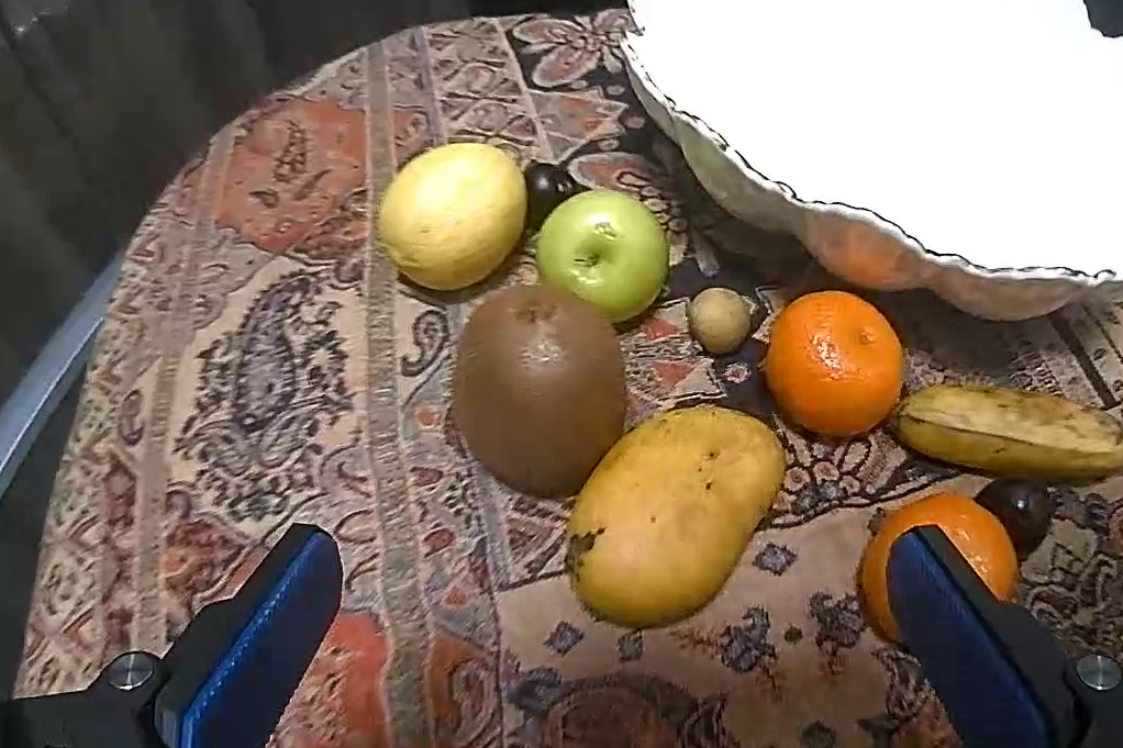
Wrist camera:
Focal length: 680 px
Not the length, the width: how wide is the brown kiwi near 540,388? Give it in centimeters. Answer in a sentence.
A gripper closing on the brown kiwi near 540,388 needs an opening of about 4.9 centimeters.
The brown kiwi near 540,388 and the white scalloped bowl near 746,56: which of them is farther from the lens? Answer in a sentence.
Between the white scalloped bowl near 746,56 and the brown kiwi near 540,388, the one that lies farther from the camera is the white scalloped bowl.
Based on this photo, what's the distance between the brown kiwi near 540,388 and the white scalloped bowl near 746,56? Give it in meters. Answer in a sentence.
The brown kiwi near 540,388 and the white scalloped bowl near 746,56 sit about 0.240 meters from each other.
